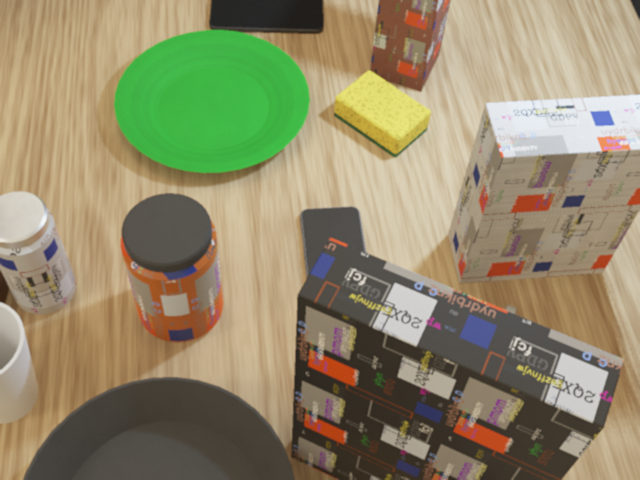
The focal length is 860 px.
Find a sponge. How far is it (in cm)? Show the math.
Position in the image: (382, 113)
Opposite edges: (346, 88), (417, 137)
Span in pixels = sqrt((417 - 346)**2 + (137 - 88)**2) = 86 px
Physical span ~ 10.4 cm
Depth = focal length * physical span / span in pixels = 860 * 10.4 / 86 = 104.0 cm
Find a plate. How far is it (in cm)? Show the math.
Position in the image: (211, 101)
Opposite edges: (114, 101), (309, 101)
Span in pixels = 309 - 114 = 195 px
Physical span ~ 23.4 cm
Depth = focal length * physical span / span in pixels = 860 * 23.4 / 195 = 103.2 cm
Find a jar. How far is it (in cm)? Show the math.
Position in the image: (173, 266)
Opposite edges: (127, 272), (219, 263)
Span in pixels = sqrt((219 - 127)**2 + (272 - 263)**2) = 92 px
Physical span ~ 8.4 cm
Depth = focal length * physical span / span in pixels = 860 * 8.4 / 92 = 78.5 cm
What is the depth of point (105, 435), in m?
0.806
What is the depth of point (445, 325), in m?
0.555
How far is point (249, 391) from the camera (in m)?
0.848
